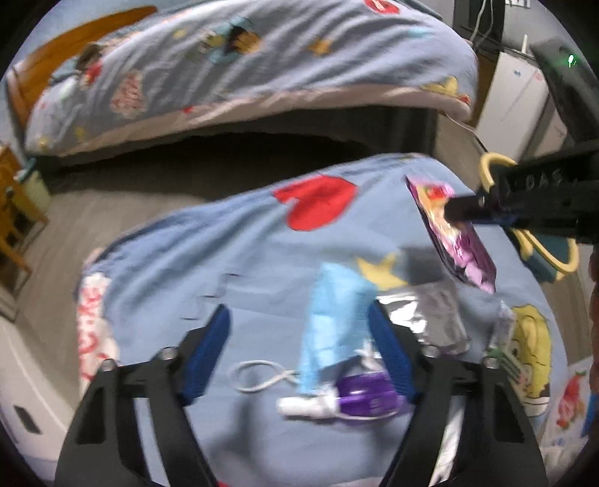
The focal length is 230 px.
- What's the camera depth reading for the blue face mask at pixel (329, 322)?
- Approximately 13.7 cm.
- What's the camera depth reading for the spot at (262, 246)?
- Approximately 20.5 cm.
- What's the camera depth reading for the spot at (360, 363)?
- Approximately 15.5 cm.
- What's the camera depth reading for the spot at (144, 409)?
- Approximately 11.9 cm.
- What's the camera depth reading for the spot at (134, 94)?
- Approximately 39.9 cm.
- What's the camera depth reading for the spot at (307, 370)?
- Approximately 12.6 cm.
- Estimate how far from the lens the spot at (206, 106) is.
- 41.0 cm.
